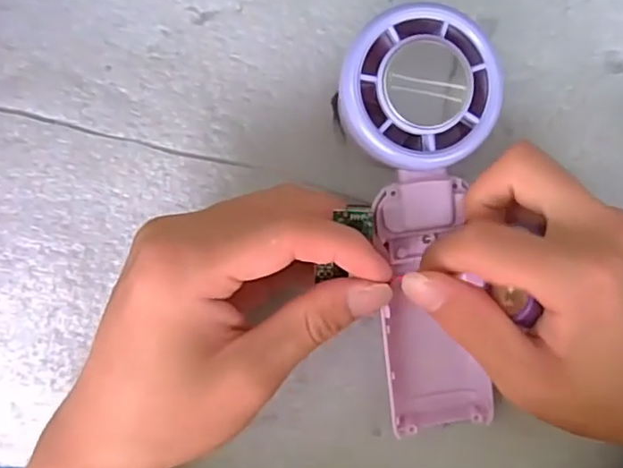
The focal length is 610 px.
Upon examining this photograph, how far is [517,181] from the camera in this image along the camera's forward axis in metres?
0.202

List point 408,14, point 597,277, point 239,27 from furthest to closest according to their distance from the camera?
point 239,27 → point 408,14 → point 597,277

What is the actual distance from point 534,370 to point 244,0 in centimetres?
18.2

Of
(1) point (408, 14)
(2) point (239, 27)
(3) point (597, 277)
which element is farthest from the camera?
(2) point (239, 27)

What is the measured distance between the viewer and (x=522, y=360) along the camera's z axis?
0.652ft

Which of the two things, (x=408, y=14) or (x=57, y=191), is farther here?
(x=57, y=191)

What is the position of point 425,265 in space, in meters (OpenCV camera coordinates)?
(0.043, 0.012, 0.219)

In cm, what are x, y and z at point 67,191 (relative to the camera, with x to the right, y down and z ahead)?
(-9.2, -1.7, 25.4)

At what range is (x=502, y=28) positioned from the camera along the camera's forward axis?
25.7 cm

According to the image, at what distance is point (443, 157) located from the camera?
0.208 m

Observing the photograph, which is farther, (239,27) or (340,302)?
(239,27)

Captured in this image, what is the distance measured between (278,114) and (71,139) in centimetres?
7.9

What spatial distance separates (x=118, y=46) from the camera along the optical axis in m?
0.252

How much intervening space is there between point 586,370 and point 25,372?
215mm

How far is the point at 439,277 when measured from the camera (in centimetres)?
20.5

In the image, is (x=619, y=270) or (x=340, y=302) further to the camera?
(x=340, y=302)

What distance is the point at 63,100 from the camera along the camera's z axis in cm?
25.2

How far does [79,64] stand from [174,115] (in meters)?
0.039

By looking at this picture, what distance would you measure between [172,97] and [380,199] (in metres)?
0.093

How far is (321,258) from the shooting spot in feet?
0.661

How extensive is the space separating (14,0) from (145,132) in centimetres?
6.8

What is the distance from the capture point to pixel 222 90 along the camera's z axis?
254 mm

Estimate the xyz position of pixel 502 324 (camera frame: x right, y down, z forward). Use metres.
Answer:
(0.067, 0.031, 0.202)
